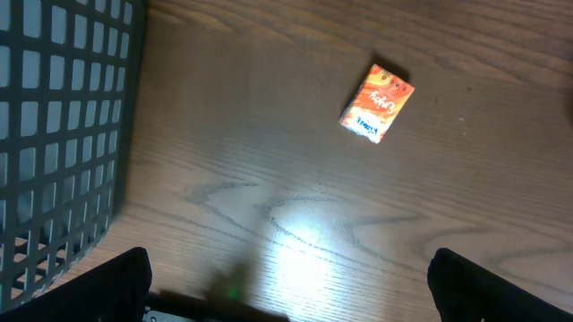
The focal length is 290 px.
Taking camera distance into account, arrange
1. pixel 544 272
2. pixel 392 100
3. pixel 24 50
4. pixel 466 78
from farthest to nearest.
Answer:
pixel 544 272
pixel 466 78
pixel 392 100
pixel 24 50

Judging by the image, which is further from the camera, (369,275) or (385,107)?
(369,275)

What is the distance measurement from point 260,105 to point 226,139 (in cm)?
6.3

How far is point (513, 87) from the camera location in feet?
1.098

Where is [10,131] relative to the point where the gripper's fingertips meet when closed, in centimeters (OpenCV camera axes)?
(-19.3, -5.5, 10.5)

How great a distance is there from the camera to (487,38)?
1.075ft

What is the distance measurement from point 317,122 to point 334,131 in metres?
0.024

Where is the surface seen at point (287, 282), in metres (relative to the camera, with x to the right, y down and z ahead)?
(-0.001, 0.169, 0.407)

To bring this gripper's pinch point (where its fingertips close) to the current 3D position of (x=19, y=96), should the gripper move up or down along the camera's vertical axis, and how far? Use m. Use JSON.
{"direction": "up", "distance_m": 0.080}

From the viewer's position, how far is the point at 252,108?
0.367m

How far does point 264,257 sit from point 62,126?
277mm

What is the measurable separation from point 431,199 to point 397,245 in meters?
0.075

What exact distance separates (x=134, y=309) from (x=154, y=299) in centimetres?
41.1

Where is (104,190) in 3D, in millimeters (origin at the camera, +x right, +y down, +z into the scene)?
(-222, 34, 348)

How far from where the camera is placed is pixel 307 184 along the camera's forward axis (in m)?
0.379

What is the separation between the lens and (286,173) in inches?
14.89

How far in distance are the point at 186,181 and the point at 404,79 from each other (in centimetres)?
30.6

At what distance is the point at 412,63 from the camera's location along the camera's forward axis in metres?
0.340

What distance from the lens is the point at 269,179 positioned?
382 millimetres

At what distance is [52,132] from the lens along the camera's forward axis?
241 mm

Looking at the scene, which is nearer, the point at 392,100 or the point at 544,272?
the point at 392,100

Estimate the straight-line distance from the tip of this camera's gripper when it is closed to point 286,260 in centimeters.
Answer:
32.3

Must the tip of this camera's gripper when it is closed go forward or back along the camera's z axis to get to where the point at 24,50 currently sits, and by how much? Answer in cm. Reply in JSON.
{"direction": "forward", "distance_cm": 10.3}

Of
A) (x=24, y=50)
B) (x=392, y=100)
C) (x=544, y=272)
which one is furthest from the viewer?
(x=544, y=272)

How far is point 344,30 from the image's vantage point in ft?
1.115

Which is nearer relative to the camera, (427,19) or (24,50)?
(24,50)

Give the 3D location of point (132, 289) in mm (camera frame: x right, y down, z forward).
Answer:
(-46, 38, 85)
